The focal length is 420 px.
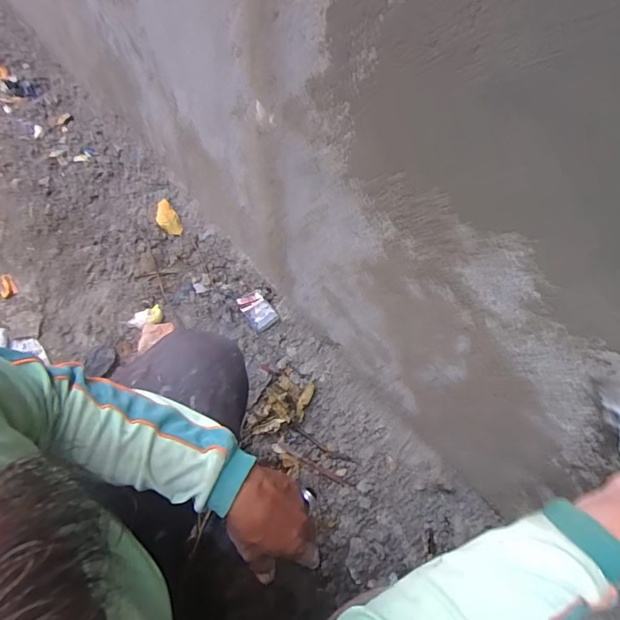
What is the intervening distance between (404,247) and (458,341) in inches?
6.00

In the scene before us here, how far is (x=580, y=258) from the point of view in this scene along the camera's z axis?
376 mm

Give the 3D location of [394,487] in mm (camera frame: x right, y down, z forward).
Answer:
(166, 350, 826)

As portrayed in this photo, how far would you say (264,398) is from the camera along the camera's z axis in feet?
3.043

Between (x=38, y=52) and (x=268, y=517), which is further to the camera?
(x=38, y=52)

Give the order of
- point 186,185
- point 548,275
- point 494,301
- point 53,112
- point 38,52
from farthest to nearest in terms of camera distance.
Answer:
point 38,52 → point 53,112 → point 186,185 → point 494,301 → point 548,275

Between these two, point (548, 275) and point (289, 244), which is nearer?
point (548, 275)

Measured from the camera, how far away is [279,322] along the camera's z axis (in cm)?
103.0

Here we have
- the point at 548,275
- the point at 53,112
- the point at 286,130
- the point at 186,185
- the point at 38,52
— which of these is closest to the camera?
the point at 548,275

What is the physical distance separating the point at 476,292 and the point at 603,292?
142mm

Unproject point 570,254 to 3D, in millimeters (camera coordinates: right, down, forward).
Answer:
(237, -50, 382)

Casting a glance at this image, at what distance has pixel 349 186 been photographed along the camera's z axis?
59.0 centimetres

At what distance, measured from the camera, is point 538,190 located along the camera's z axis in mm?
364

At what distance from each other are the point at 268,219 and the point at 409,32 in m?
0.512

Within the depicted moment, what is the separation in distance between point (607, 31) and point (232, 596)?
0.867 meters

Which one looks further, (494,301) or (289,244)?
(289,244)

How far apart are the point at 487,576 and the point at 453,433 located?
0.405 meters

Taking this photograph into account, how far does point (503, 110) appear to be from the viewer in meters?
0.354

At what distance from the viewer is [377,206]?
1.848ft

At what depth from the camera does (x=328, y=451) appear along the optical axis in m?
0.875

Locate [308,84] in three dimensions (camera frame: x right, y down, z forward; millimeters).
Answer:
(-2, -290, 540)

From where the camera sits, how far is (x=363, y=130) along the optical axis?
1.682 ft

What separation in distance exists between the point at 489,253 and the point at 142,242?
3.099 feet
